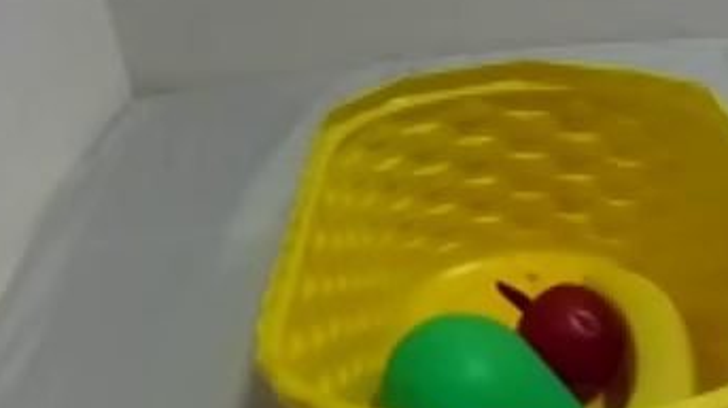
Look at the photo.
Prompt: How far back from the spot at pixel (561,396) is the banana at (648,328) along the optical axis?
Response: My estimate is 5.3 centimeters.

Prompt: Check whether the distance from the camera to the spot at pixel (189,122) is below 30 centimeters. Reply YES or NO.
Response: NO

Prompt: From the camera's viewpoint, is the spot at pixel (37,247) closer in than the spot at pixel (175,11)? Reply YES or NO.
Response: YES

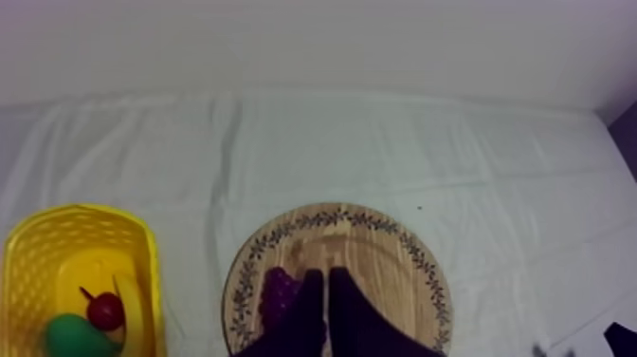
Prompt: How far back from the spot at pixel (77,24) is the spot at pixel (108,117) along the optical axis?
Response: My estimate is 11.4 centimeters.

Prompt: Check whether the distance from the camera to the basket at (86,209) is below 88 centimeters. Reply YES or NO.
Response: YES

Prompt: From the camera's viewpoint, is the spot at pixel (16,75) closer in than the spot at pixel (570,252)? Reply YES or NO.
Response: YES

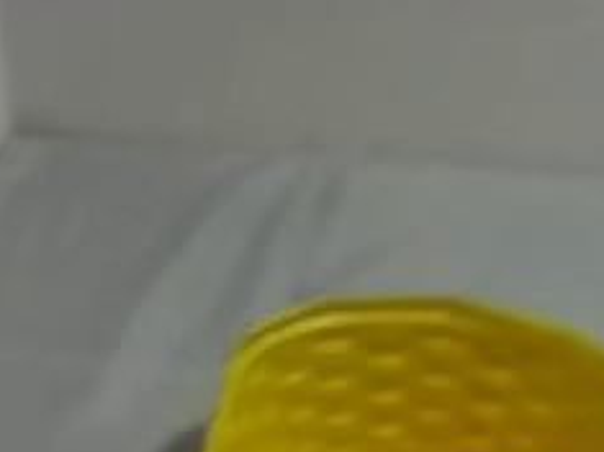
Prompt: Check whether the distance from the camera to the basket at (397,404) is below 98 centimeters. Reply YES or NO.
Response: YES

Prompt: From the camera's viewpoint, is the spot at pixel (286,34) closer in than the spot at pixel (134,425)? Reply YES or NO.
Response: NO

